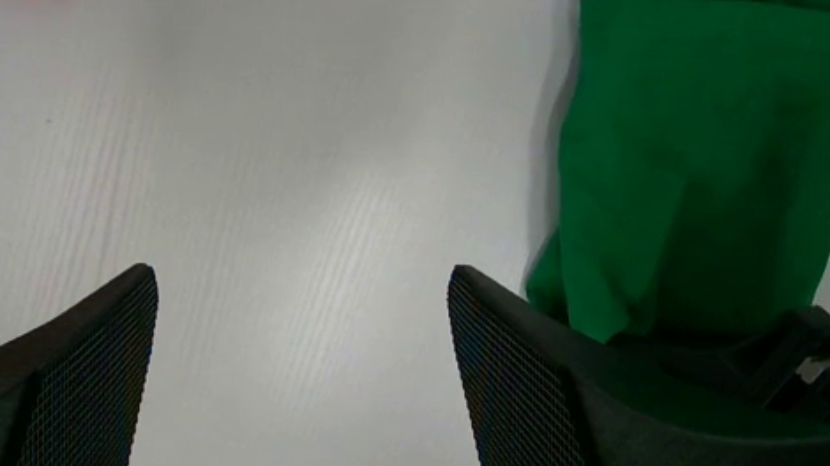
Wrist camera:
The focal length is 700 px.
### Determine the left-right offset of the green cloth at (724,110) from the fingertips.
Right by 21.1 cm.

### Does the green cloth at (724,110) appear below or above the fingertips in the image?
Above.

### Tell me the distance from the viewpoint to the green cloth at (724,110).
Approximately 34.7 cm.

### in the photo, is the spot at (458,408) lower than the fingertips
Yes.

